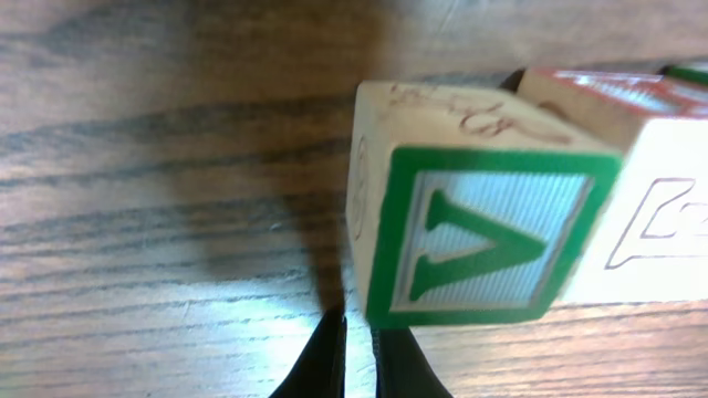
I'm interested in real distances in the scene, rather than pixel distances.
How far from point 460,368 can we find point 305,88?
0.096m

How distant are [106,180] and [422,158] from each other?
2.43 inches

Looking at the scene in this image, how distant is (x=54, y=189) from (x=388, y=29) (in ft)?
0.226

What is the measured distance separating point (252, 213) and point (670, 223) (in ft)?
0.231

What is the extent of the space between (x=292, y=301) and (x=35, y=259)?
0.055 meters

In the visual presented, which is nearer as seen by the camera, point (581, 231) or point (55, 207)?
point (581, 231)

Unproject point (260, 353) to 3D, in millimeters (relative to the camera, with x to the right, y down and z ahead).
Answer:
(-26, 42, 98)

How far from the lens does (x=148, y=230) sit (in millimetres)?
75

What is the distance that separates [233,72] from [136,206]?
3.4 cm

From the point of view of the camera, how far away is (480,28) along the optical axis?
0.061 m

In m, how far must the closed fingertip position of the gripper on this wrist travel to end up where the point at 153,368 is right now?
0.055

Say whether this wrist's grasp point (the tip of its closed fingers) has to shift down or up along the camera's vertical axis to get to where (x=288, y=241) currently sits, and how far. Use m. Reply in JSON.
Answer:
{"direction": "up", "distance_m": 0.024}

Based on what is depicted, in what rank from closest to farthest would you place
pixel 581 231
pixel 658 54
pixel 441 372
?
pixel 581 231, pixel 658 54, pixel 441 372

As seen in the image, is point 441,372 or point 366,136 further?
point 441,372

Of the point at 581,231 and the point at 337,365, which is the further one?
the point at 337,365

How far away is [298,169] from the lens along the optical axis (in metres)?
0.071

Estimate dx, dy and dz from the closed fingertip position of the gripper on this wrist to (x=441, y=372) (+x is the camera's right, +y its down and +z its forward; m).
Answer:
(0.028, 0.020, 0.016)

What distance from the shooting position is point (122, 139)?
0.065 metres

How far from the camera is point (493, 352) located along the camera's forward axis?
0.109 metres

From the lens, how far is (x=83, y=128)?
0.206ft

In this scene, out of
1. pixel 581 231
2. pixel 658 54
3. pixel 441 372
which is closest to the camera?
pixel 581 231

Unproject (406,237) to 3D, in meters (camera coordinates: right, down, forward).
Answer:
(0.006, 0.005, 0.044)

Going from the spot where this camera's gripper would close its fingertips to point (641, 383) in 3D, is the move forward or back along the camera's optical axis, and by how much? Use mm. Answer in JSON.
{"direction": "forward", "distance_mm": 33}

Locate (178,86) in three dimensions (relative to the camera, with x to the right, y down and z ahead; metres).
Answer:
(-0.030, -0.019, 0.061)

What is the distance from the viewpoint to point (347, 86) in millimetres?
64

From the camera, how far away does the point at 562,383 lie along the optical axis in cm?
12.2

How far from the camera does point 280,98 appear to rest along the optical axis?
0.210ft
